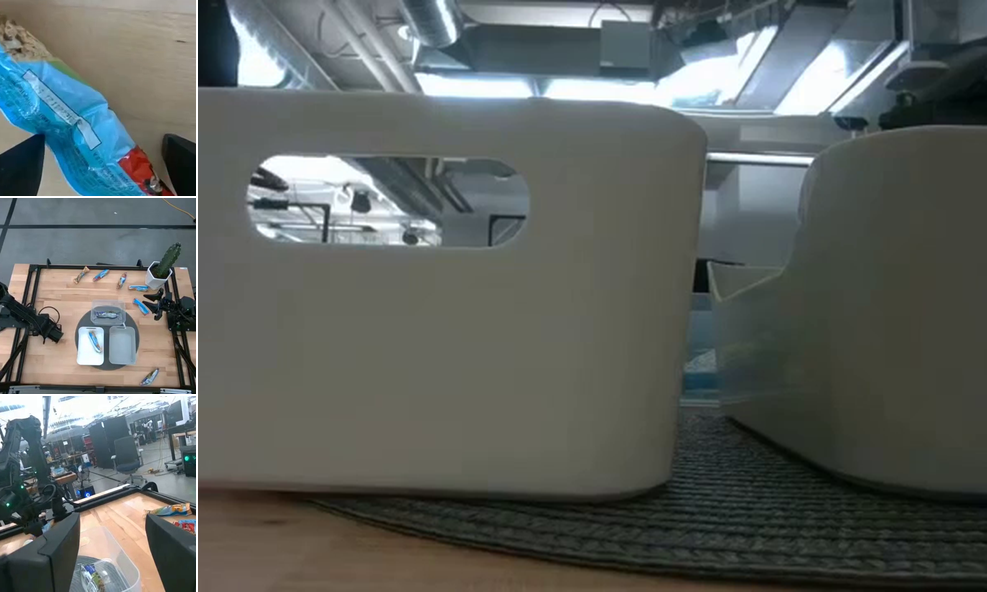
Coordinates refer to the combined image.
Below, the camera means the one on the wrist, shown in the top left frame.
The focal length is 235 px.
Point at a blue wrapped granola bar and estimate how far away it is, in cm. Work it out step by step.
Position in the image: (58, 126)
Endpoints: (49, 146), (102, 95)
Size in the image = √((102 − 49)² + (146 − 95)²) = 74 px
Actual size ≈ 3.2 cm
Distance from the camera = focal length × actual size / size in the image = 235 × 3.2 / 74 = 10.2 cm
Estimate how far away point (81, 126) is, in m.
0.09
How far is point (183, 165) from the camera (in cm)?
8.7
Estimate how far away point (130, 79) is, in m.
0.11
